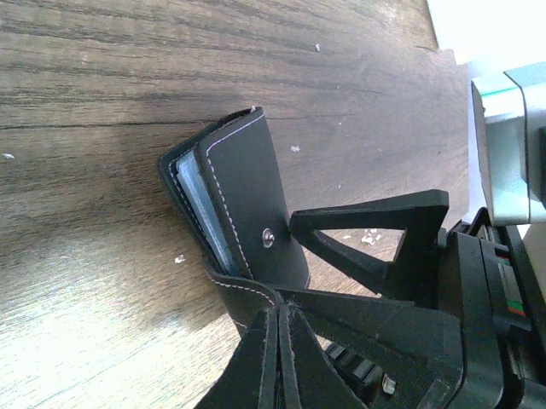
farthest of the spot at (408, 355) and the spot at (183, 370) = spot at (183, 370)
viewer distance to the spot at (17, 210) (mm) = 112
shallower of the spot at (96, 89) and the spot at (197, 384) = spot at (96, 89)
